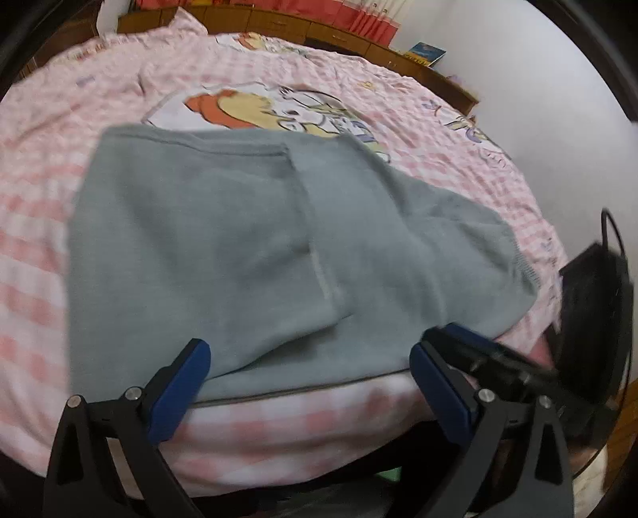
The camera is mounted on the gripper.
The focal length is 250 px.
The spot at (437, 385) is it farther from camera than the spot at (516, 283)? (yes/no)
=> No.
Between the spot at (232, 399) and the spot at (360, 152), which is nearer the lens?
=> The spot at (232, 399).
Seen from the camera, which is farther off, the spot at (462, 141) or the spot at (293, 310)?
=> The spot at (462, 141).
